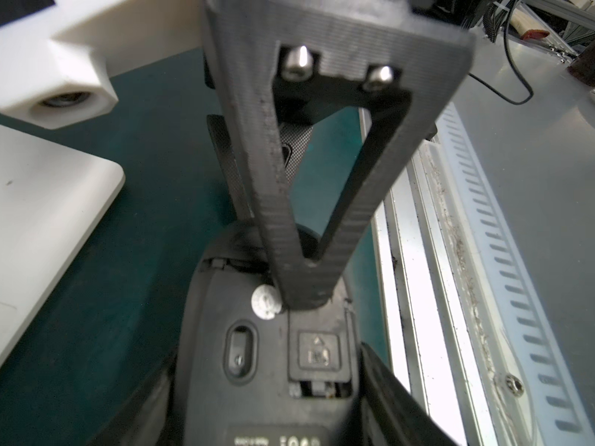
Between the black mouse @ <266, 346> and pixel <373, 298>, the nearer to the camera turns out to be the black mouse @ <266, 346>.
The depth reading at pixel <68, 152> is 14 cm.
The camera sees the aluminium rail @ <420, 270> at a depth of 19 cm.
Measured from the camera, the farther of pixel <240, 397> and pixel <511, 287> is pixel <511, 287>.
